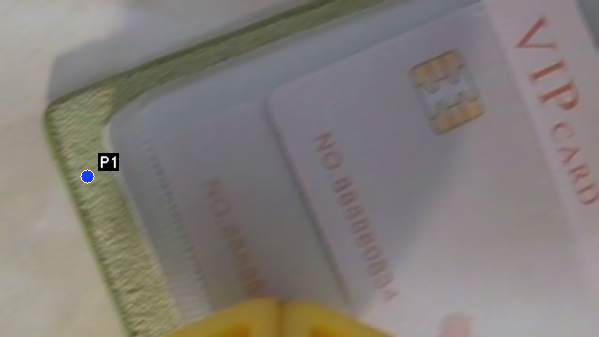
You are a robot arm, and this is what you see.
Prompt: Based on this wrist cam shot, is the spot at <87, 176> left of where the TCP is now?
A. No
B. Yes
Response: B.

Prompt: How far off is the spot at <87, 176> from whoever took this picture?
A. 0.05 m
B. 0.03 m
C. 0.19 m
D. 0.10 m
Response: D.

